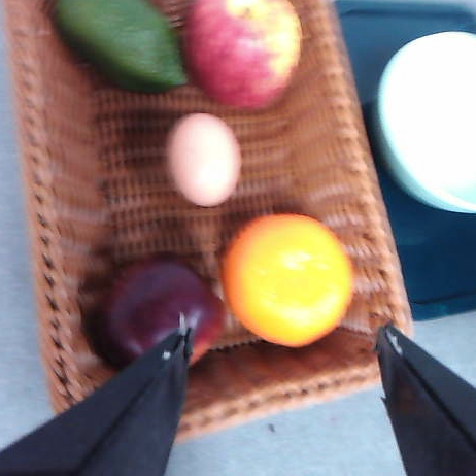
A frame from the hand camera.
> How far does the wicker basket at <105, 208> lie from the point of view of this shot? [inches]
Approximately 12 inches.
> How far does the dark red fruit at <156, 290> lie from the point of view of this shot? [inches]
Approximately 9 inches.
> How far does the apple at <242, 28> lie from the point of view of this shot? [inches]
Approximately 11 inches.
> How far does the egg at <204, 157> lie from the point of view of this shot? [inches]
Approximately 11 inches.
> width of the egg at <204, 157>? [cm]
Approximately 5 centimeters.
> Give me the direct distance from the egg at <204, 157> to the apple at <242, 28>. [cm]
Approximately 8 centimeters.
